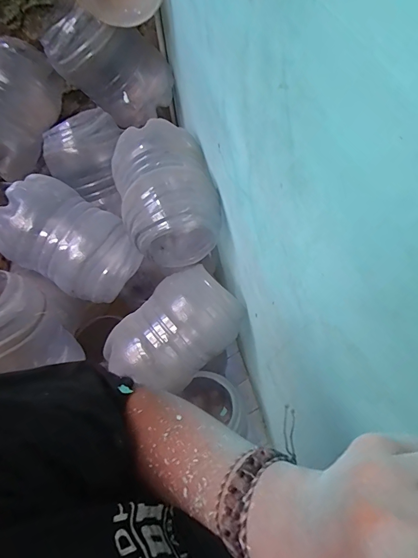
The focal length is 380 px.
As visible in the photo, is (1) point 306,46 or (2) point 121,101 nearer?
(1) point 306,46

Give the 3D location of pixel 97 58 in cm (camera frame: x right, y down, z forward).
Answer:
(-30.2, -59.8, 102.0)

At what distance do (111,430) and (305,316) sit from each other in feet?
1.11

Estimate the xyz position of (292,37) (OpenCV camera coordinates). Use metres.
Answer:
(0.076, -0.219, 0.340)

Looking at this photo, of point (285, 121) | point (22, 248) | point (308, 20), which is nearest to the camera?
point (308, 20)

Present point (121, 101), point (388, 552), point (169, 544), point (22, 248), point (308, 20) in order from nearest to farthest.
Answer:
point (388, 552), point (169, 544), point (308, 20), point (22, 248), point (121, 101)

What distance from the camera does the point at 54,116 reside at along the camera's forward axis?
1.16 metres

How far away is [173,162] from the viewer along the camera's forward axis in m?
0.90

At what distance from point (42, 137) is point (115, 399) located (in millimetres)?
980

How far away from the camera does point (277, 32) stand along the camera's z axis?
0.37 m

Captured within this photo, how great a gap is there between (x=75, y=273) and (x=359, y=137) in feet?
2.59

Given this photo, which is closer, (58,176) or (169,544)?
(169,544)

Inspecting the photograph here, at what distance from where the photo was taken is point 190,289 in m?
1.01

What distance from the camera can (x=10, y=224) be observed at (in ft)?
2.98

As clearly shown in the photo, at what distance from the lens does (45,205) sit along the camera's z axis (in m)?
0.92

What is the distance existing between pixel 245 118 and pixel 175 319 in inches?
20.94

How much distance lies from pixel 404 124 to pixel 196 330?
0.90m

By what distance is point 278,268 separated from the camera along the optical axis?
0.61 m

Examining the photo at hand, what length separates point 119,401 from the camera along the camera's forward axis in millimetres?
302

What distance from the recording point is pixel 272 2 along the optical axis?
36.5 centimetres

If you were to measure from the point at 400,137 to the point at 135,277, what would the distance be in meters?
1.07

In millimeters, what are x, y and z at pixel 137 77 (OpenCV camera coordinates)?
(-206, -581, 1083)

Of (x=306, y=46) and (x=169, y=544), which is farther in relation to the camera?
(x=306, y=46)
